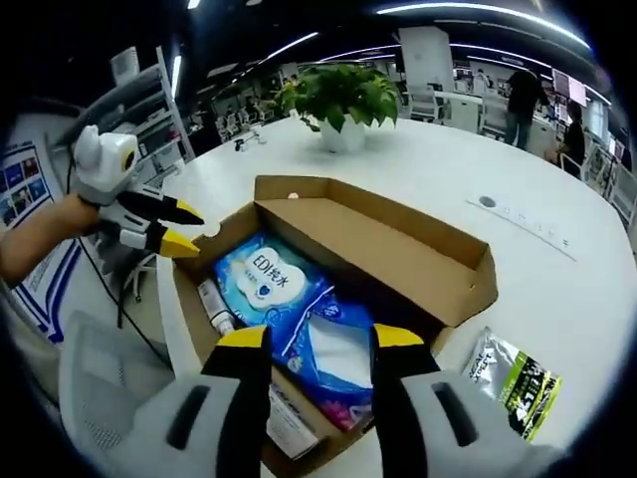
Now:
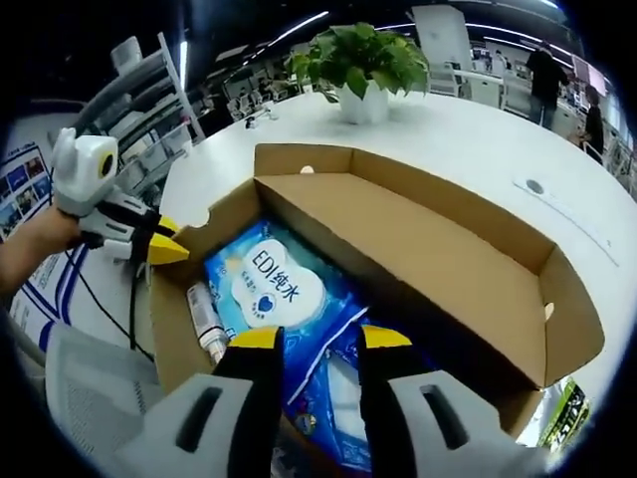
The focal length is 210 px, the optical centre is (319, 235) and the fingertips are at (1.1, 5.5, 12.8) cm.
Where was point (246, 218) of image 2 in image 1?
[247, 232]
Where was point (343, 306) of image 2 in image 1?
[317, 286]
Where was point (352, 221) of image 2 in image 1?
[325, 233]
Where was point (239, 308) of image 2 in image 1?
[243, 295]
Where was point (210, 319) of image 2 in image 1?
[220, 305]
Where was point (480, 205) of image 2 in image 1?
[423, 220]
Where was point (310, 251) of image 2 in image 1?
[295, 253]
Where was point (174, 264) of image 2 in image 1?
[186, 259]
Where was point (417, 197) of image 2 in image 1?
[376, 216]
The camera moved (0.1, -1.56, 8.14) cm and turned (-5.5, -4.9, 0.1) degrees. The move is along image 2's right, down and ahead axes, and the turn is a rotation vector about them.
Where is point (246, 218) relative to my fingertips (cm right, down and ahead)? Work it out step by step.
Same point in image 1: (247, 232)
Lens distortion: small
Without the rotation = (247, 232) rotated by (5.5, 4.9, -0.1) degrees = (266, 212)
Parallax in x = 266 - 246 = 20 px
Pixels from centre = 266 - 319 = -53 px
Depth = (focal length × move right - pixels from centre × move ahead) / parallax = (210 × 0.1 - (-53) × 8.14) / 20 = (21 - (-431.42)) / 20 = 452.42 / 20 = 22.6 cm
Right of the camera ≈ -8.2 cm
Down from the camera ≈ -1.9 cm
From the fingertips = (right, down, depth) - fingertips = (-8.2, -1.9, 22.6) - (1.1, 5.5, 12.8) = (-9.3, -7.4, 9.8) cm
Between the fingers? no
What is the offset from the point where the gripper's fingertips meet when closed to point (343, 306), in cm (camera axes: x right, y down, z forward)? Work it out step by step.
Same point in image 1: (317, 286)
Lens distortion: small
Without the rotation = (317, 286) rotated by (5.5, 4.9, -0.1) degrees = (335, 265)
Parallax in y = 265 - 306 = -41 px
Pixels from centre = 265 - 235 = 30 px
Depth = (focal length × move down - pixels from centre × move ahead) / parallax = (210 × (-1.56) - 30 × 8.14) / (-41) = (-327.6 - 244.2) / (-41) = -571.8 / (-41) = 13.9 cm
Right of the camera ≈ 1.7 cm
Down from the camera ≈ 5.0 cm
From the fingertips = (right, down, depth) - fingertips = (1.7, 5.0, 13.9) - (1.1, 5.5, 12.8) = (0.6, -0.5, 1.1) cm
Between the fingers? maybe
